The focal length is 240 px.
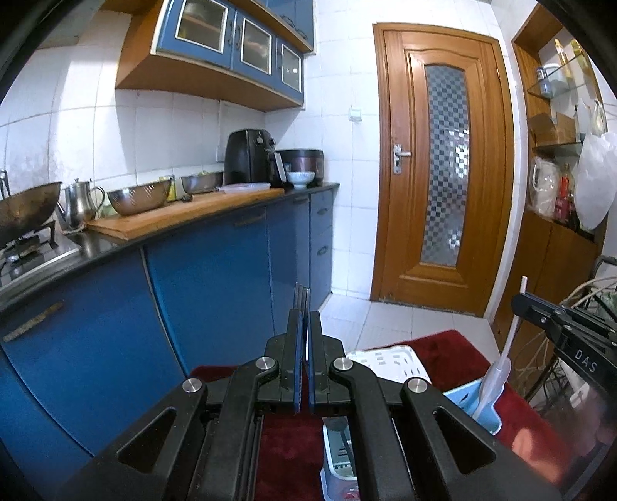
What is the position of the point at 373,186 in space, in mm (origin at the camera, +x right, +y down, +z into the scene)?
(414, -445, 1418)

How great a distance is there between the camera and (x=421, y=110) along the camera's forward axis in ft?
3.672

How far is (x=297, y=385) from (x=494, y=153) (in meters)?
1.625

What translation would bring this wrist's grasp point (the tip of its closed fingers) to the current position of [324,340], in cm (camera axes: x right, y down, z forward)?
(0.7, 0.0, -3.7)

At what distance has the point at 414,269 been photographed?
147.9 centimetres

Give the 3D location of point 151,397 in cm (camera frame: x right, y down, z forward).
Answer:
(-38.9, 35.1, 41.5)

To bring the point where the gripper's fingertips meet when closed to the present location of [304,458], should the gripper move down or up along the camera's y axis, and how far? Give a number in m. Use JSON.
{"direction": "down", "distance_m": 0.236}

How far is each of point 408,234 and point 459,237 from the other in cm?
35.1

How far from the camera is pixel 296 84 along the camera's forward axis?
1224 mm

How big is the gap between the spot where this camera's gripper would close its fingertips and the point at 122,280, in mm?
432

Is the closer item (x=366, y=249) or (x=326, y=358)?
(x=326, y=358)

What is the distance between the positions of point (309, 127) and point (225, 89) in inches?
26.22

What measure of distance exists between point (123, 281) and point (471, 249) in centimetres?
168.9

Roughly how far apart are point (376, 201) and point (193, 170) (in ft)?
3.602

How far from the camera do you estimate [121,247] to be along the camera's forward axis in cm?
33.8

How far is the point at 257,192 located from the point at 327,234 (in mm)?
781

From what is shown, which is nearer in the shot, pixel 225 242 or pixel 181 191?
pixel 225 242

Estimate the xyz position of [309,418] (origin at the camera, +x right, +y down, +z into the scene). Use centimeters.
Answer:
(0.1, 24.5, 29.9)

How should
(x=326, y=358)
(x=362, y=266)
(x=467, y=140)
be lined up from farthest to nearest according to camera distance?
(x=362, y=266) → (x=467, y=140) → (x=326, y=358)

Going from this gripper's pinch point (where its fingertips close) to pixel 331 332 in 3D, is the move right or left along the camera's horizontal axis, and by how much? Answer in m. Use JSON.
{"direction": "right", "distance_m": 0.143}

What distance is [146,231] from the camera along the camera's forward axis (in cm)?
39.2

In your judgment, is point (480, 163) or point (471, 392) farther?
point (480, 163)

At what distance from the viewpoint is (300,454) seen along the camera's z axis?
23.8cm

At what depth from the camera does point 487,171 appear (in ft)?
3.516

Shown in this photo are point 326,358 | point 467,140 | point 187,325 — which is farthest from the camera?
point 467,140

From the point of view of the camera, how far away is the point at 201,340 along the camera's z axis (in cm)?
59.2

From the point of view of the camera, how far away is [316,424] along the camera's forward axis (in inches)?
11.32
